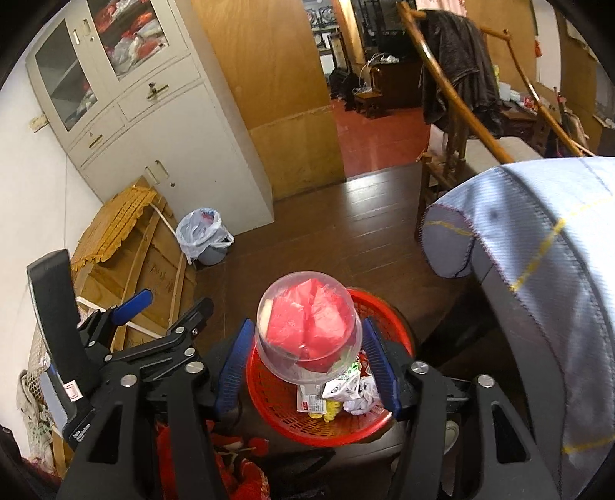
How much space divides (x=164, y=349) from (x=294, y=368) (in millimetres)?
85

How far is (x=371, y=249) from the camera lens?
107.7cm

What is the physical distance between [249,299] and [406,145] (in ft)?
6.053

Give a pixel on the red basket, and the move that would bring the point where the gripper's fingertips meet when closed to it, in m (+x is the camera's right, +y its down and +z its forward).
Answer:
[277, 404], offset (-0.045, 0.157, 0.149)

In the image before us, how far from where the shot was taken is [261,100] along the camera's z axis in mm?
1083

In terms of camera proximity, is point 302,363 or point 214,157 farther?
point 214,157

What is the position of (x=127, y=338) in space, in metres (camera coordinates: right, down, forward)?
(-0.601, 0.252, 0.579)

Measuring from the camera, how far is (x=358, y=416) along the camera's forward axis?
28.3 cm

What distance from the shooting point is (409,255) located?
1005mm

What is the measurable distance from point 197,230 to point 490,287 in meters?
1.252

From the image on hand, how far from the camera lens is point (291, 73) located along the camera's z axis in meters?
0.989

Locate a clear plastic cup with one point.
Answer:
[308,327]

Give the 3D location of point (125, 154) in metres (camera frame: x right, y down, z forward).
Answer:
(-0.842, -0.492, 0.750)

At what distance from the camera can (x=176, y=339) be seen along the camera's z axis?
0.127m

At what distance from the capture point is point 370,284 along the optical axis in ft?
3.161

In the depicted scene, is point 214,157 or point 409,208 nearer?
point 214,157

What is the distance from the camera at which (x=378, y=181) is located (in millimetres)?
1405

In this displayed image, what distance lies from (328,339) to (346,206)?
1265 mm

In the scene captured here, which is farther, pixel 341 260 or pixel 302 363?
pixel 341 260
